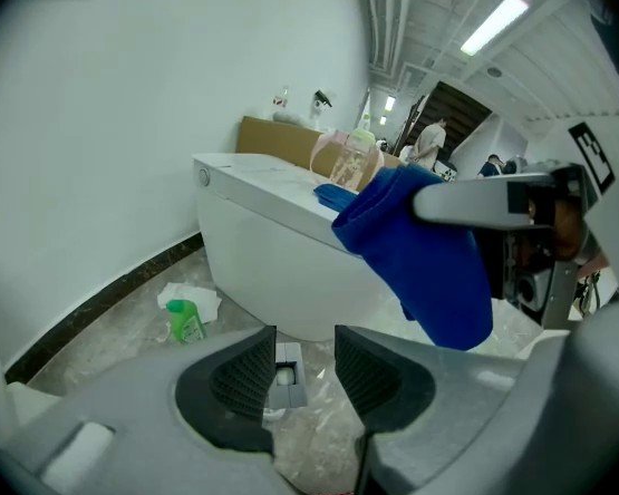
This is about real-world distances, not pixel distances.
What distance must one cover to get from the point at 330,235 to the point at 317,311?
0.24m

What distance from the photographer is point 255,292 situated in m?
0.50

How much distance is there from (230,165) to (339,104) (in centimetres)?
222.7

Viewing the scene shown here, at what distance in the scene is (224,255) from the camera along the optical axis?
0.49m

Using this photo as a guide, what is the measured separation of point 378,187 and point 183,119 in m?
0.72

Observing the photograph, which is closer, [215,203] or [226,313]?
[215,203]

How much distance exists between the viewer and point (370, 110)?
3.58m

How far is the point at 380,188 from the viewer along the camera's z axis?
0.10m

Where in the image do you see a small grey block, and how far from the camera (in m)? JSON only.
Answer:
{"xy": [288, 369], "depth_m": 0.168}

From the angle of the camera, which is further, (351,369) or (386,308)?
(386,308)

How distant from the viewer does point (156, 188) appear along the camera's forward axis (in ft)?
1.52

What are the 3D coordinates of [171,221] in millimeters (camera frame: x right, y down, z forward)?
(-576, -107, 582)

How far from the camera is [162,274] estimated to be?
60.1 cm

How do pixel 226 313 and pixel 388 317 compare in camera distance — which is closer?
pixel 226 313

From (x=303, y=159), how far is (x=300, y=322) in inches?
24.70

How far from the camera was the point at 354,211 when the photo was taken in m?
0.11

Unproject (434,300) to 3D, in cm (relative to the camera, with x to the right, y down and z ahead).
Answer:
(8.8, 3.8, 10.0)

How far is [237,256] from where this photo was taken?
18.02 inches
